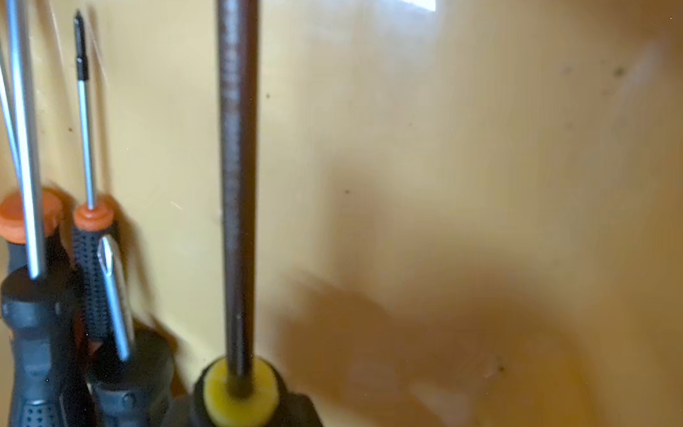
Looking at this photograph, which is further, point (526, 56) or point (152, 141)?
point (152, 141)

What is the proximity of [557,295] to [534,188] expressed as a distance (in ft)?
0.071

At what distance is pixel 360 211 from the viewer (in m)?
0.099

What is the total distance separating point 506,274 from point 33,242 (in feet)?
0.373

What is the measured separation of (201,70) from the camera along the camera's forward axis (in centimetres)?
9.1

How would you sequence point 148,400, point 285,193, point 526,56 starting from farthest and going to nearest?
point 148,400 > point 285,193 > point 526,56

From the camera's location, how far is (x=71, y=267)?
11.4cm

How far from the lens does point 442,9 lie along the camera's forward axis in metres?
0.078

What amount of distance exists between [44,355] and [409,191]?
0.106 meters

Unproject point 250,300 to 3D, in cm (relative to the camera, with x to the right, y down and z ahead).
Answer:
(-1.6, 1.4, 7.4)

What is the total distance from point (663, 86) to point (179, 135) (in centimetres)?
8.9

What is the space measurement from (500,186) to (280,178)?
44 mm

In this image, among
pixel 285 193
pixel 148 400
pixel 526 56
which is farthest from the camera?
pixel 148 400

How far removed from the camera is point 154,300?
5.05 inches

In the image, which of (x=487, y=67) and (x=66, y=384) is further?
(x=66, y=384)

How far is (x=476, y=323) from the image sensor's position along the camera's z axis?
0.105 meters

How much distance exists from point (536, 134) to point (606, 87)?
0.44 inches

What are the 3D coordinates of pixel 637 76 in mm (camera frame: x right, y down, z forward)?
(44, -20, 78)

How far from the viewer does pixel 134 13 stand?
8.8 cm

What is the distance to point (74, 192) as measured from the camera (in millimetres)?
114

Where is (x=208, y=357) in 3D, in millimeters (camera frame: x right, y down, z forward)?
(-43, 42, 134)

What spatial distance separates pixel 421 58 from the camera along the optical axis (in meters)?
0.082
